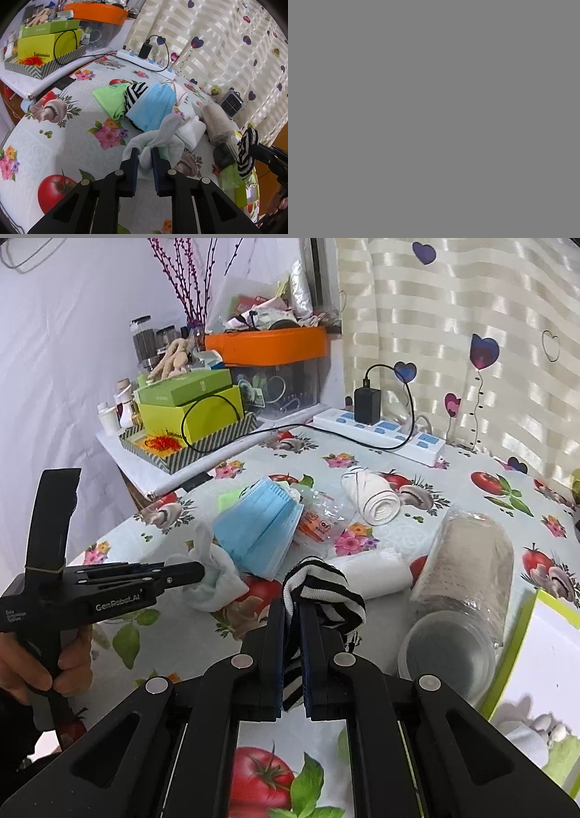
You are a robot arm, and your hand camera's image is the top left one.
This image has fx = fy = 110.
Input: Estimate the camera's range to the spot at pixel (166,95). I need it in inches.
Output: 6.5 inches.
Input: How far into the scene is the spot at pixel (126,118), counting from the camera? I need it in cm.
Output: 19.2 centimetres.
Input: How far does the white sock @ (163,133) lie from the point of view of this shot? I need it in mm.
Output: 112 millimetres.
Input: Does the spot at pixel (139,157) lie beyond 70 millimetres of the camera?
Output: Yes.
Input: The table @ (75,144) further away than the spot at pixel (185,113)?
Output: No.
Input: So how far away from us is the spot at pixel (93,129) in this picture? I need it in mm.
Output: 152 millimetres.
